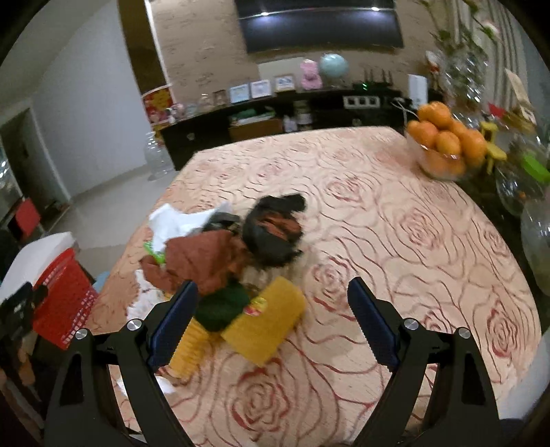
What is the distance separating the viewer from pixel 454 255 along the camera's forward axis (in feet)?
0.626

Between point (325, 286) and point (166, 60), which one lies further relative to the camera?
point (166, 60)

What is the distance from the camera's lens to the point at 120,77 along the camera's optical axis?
1286mm

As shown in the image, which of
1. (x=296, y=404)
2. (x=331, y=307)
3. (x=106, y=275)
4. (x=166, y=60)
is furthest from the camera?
(x=166, y=60)

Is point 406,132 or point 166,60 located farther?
point 166,60

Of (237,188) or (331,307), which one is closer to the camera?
(331,307)

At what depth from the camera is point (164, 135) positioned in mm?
1317

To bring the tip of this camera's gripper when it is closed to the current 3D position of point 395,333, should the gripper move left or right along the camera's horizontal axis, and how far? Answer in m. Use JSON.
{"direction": "right", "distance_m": 0.046}

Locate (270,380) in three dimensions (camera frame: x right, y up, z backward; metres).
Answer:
(-0.002, -0.133, -0.148)

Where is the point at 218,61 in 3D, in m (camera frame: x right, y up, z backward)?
(-0.447, 1.345, -1.305)

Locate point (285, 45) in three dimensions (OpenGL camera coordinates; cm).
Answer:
(9.1, 130.7, -111.7)

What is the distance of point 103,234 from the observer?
49.59 inches

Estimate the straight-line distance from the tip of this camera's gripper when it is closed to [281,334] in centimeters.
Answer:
7.0

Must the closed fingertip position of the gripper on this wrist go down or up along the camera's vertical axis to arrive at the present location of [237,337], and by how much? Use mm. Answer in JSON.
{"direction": "down", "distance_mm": 53}

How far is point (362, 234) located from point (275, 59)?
65.77 inches

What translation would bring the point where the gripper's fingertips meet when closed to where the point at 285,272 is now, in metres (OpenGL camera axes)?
(0.013, -0.015, -0.108)

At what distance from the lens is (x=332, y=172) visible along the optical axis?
0.385 m

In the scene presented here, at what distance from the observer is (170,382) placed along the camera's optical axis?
15.1cm

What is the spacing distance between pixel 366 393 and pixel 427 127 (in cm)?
39.1

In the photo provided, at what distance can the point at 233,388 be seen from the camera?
0.146 m

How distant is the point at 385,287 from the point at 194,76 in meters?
1.960

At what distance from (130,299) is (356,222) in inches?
13.30

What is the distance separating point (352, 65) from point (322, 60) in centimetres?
39.7

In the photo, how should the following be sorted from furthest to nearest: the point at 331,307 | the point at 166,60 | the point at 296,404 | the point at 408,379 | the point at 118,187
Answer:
the point at 118,187 > the point at 166,60 > the point at 331,307 > the point at 296,404 > the point at 408,379

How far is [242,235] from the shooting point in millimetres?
251

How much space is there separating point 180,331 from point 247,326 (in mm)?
85

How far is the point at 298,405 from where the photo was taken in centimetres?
12.6
